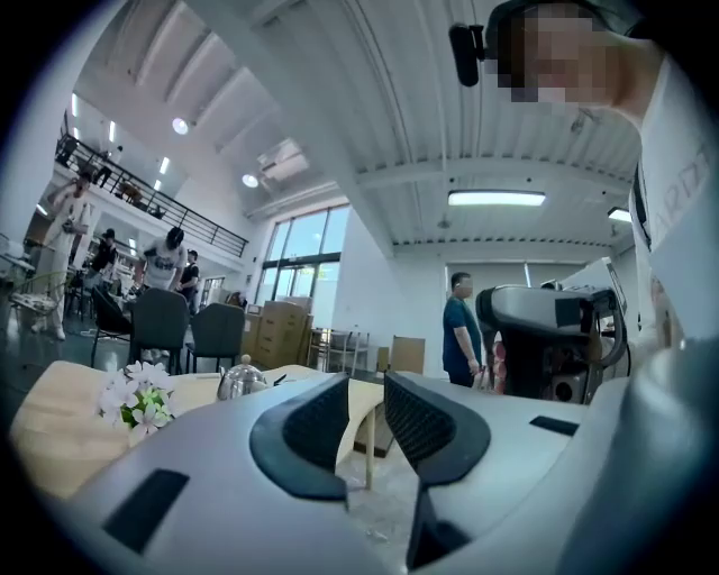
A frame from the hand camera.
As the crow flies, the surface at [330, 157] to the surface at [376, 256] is 2.6 m.
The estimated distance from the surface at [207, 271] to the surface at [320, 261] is 5.9 m.
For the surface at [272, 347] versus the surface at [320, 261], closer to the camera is the surface at [272, 347].
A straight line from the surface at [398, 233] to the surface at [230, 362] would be 3.2 m long.
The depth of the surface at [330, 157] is 1.5 m.
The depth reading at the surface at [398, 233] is 3.2 m.
